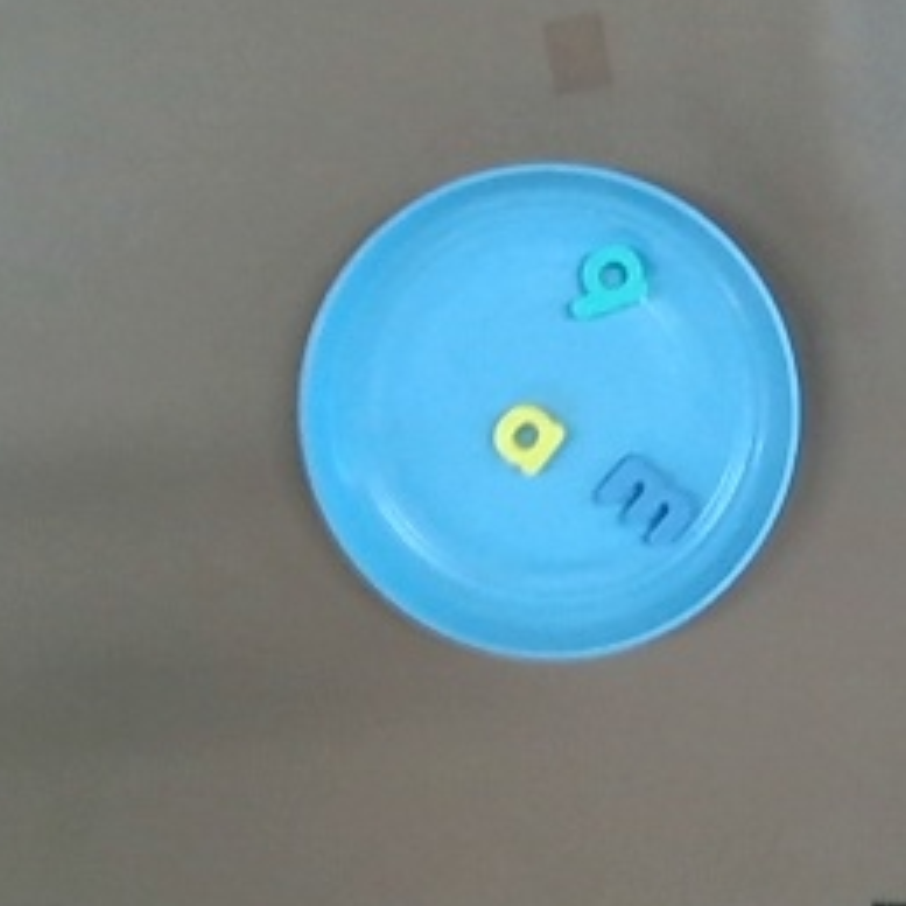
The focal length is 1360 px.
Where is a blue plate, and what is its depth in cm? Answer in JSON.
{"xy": [554, 369], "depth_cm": 55.1}
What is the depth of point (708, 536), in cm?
55.5
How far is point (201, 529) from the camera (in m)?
0.571
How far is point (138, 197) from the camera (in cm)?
55.0
